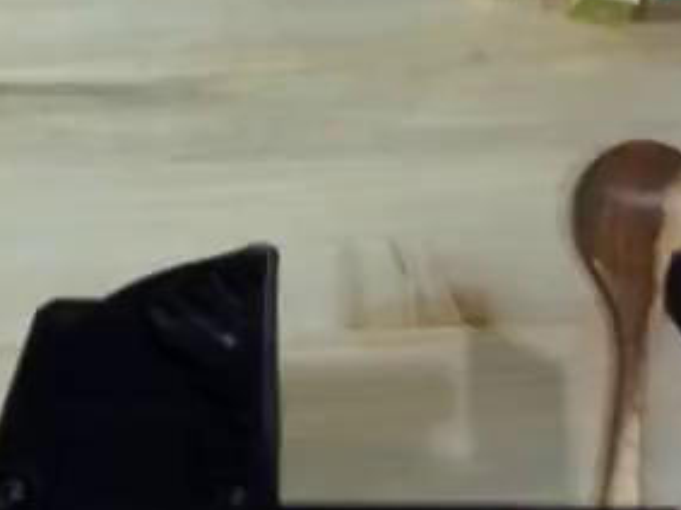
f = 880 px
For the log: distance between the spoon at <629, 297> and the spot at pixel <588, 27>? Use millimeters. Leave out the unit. 154
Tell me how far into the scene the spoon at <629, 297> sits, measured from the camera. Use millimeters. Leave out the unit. 451
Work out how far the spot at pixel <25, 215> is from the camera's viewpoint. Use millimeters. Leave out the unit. 439
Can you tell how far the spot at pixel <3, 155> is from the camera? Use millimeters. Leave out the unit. 444
